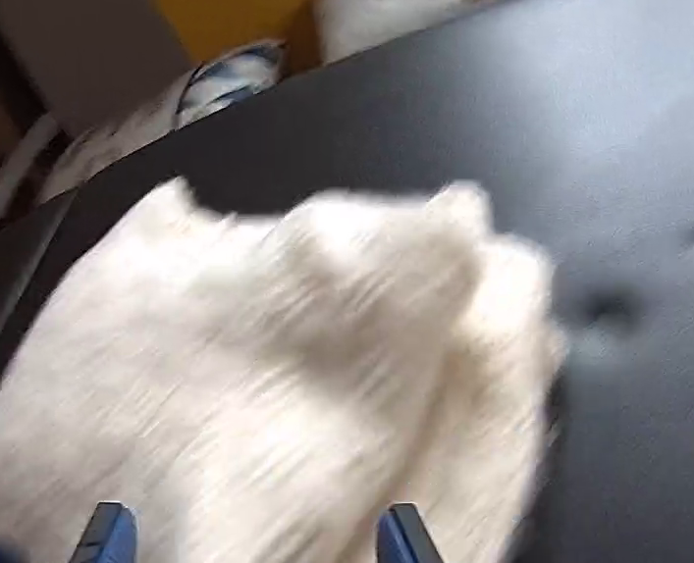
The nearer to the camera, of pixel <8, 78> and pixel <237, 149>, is pixel <237, 149>.
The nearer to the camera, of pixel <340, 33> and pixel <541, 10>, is pixel <541, 10>.
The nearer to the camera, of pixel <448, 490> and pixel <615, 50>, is pixel <448, 490>.
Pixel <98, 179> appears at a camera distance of 0.55 m.
